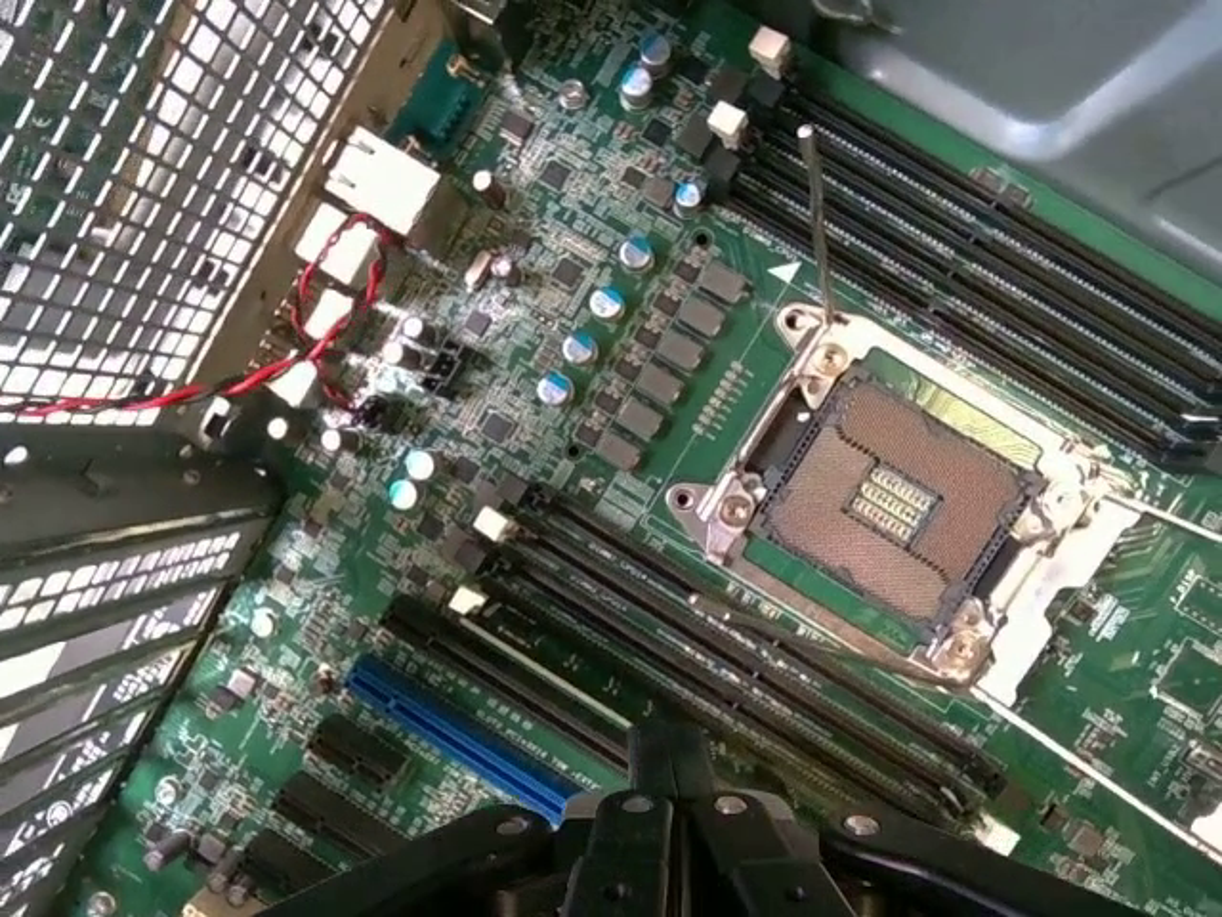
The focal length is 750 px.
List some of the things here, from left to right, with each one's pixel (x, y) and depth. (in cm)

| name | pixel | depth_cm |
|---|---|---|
| cylindrical capacitor | [174, 845] | 21.4 |
| black RAM slot | [272, 860] | 20.9 |
| black RAM slot | [304, 801] | 20.7 |
| cylindrical capacitor | [335, 440] | 20.0 |
| black RAM slot | [338, 742] | 20.4 |
| blue PCIe slot | [371, 681] | 20.3 |
| cylindrical capacitor | [403, 495] | 20.2 |
| black PCIe slot | [436, 635] | 20.1 |
| cylindrical capacitor | [491, 191] | 19.7 |
| cylindrical capacitor | [505, 268] | 19.4 |
| green computer motherboard | [524, 553] | 20.4 |
| black PCIe slot | [550, 511] | 20.3 |
| cylindrical capacitor | [554, 388] | 19.7 |
| cylindrical capacitor | [579, 346] | 19.6 |
| cylindrical capacitor | [608, 304] | 19.5 |
| cylindrical capacitor | [634, 92] | 19.4 |
| cylindrical capacitor | [636, 255] | 19.4 |
| cylindrical capacitor | [655, 52] | 19.2 |
| cylindrical capacitor | [688, 199] | 19.3 |
| black PCIe slot | [1045, 239] | 18.9 |

